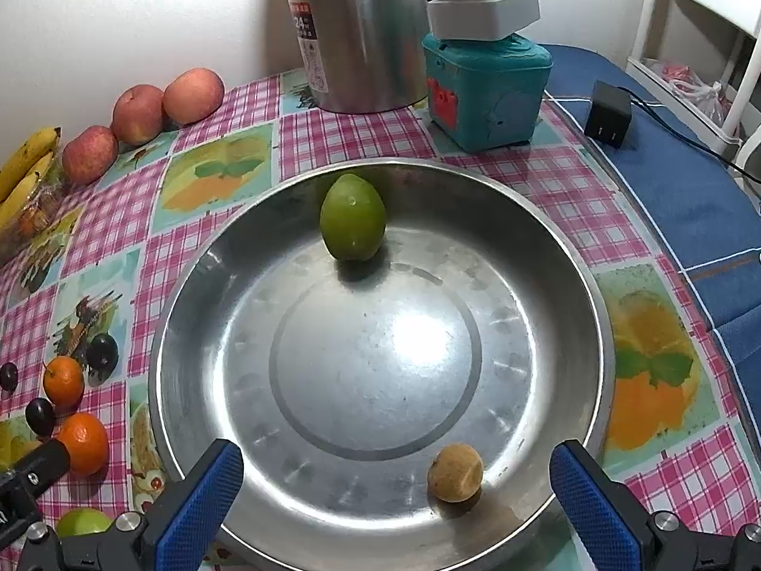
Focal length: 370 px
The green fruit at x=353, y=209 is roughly 37 millimetres across.
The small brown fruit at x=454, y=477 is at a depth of 146 millimetres.
